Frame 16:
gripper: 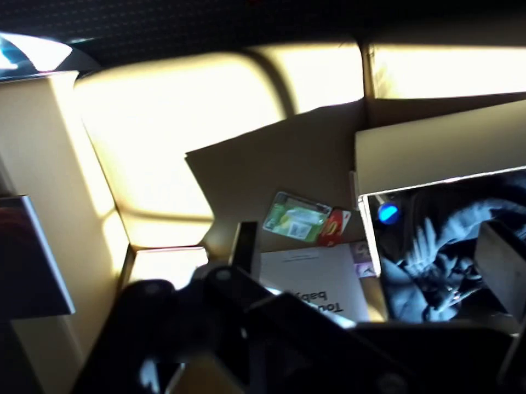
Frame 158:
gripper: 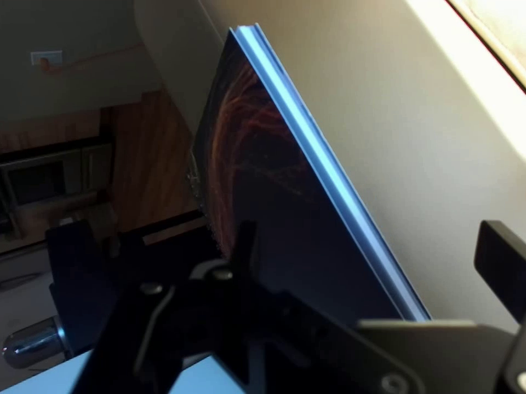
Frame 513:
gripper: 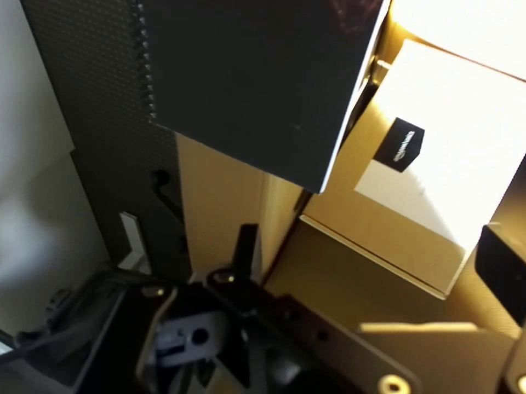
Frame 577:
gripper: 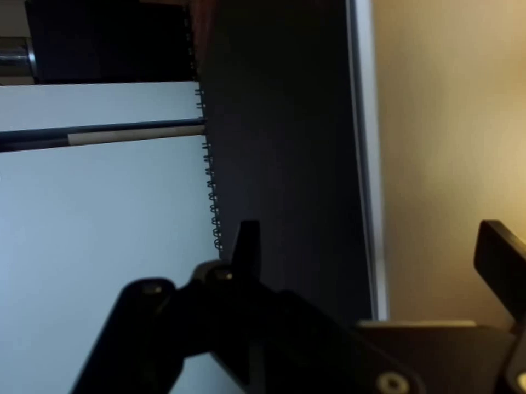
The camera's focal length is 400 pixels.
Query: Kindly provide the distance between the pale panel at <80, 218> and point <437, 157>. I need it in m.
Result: 1.278
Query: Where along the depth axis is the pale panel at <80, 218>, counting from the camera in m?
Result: 1.296
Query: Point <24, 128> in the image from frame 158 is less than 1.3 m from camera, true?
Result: No.
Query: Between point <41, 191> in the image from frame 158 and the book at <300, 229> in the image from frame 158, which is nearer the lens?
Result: book at <300, 229> in the image from frame 158
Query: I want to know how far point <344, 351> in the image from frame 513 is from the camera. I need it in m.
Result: 0.077
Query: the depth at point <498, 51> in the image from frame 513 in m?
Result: 0.387
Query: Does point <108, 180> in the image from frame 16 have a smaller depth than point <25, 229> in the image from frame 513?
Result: Yes.
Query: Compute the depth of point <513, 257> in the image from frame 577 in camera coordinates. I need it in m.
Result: 0.128
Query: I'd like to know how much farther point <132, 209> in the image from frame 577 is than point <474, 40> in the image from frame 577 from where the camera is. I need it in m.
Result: 1.148
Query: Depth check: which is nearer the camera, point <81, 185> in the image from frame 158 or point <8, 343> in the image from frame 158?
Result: point <8, 343> in the image from frame 158
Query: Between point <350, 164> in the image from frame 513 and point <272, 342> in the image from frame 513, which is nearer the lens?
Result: point <272, 342> in the image from frame 513
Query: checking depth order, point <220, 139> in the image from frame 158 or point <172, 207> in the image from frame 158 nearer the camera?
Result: point <220, 139> in the image from frame 158
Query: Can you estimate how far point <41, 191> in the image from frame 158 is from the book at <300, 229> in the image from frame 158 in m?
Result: 3.798
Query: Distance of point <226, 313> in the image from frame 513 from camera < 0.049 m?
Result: No.
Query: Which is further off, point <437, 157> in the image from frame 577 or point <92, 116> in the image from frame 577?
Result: point <92, 116> in the image from frame 577
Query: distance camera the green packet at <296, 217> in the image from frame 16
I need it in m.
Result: 0.863
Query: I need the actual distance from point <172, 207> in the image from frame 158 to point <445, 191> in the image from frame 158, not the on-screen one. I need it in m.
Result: 2.470
